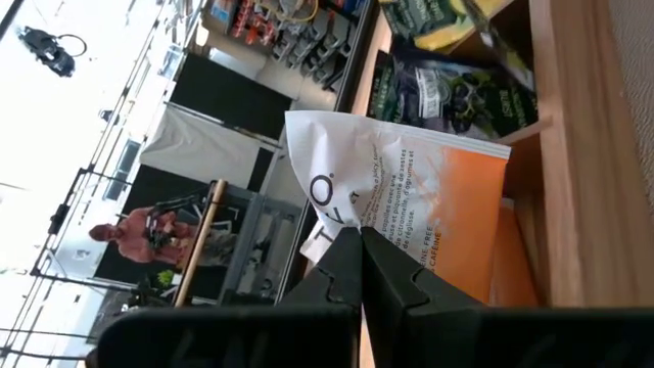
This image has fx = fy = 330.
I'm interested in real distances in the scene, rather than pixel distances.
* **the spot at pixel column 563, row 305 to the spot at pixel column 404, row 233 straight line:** 47 mm
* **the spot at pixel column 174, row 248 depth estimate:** 2658 mm
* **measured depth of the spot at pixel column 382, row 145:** 112 mm
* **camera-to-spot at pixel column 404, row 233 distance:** 111 mm
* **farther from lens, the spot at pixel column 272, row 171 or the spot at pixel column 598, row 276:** the spot at pixel column 272, row 171
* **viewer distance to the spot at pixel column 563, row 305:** 89 mm
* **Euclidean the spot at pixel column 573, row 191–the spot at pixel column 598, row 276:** 25 mm
